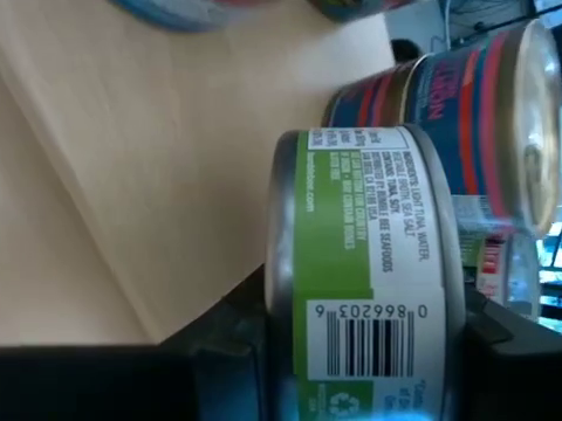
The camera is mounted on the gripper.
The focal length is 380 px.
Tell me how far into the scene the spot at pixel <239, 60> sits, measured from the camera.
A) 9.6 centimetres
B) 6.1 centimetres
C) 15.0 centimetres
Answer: C) 15.0 centimetres
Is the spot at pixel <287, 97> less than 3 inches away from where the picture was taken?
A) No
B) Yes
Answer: A) No
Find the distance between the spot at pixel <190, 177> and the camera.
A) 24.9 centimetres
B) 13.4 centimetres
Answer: B) 13.4 centimetres
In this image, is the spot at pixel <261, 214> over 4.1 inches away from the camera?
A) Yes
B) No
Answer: A) Yes
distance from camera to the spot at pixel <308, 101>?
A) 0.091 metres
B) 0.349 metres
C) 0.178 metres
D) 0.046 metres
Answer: C) 0.178 metres
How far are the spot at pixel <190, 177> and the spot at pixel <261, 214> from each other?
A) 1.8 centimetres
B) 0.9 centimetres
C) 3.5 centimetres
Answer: C) 3.5 centimetres
